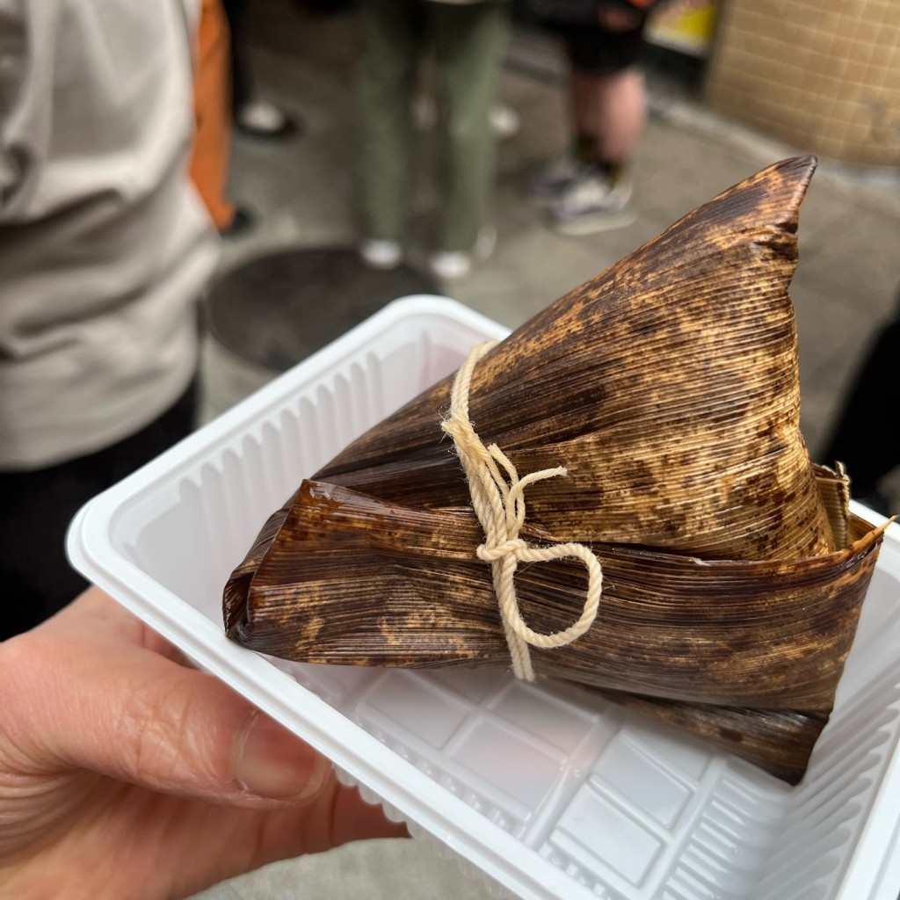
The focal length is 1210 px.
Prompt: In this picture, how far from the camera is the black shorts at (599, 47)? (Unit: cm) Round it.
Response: 296cm

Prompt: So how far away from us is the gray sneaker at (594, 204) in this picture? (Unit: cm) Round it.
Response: 327cm

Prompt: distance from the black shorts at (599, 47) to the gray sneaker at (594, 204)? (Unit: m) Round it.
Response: 0.45m

